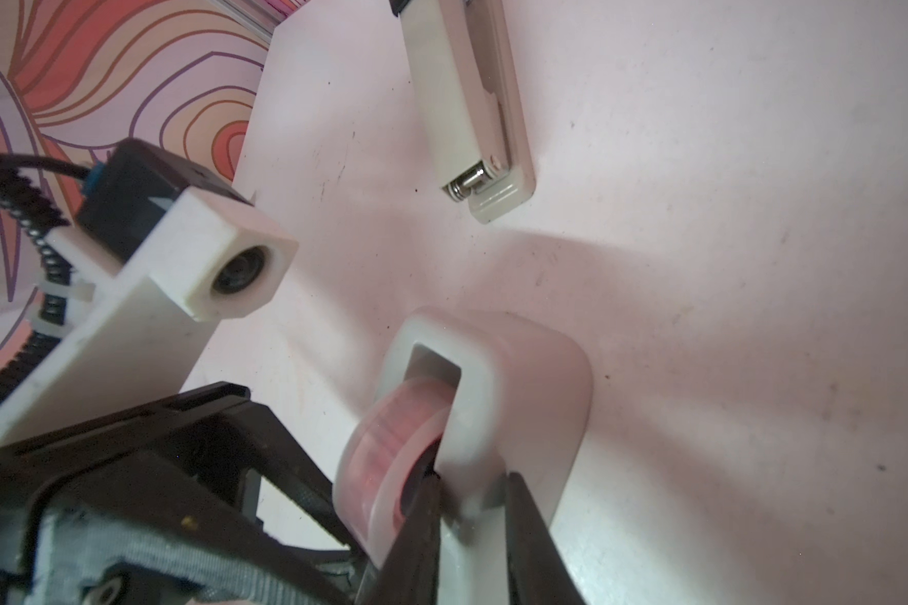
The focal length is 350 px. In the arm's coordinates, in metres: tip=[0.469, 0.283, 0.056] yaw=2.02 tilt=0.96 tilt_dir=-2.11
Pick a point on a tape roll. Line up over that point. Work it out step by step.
Tape roll: pixel (402, 426)
Where the gripper would land: (485, 492)
Offset right in the picture ≈ -0.023 m
Offset up in the picture ≈ 0.016 m
Picture right, in the arm's axes = (cos(yaw), sin(yaw)) = (cos(2.02), sin(2.02)) = (-0.434, 0.901)
Picture up, in the arm's axes = (-sin(yaw), cos(yaw)) = (-0.901, -0.434)
Move = offset right × picture right + offset up × picture up = -0.023 × (-0.434, 0.901) + 0.016 × (-0.901, -0.434) = (-0.004, -0.028) m
New position = tip + move = (0.469, 0.283) + (-0.004, -0.028) = (0.465, 0.255) m
Distance to move = √((-0.004)² + (-0.028)²) = 0.028 m
Already lined up (within 0.02 m)? 0.028 ≥ 0.02, so no
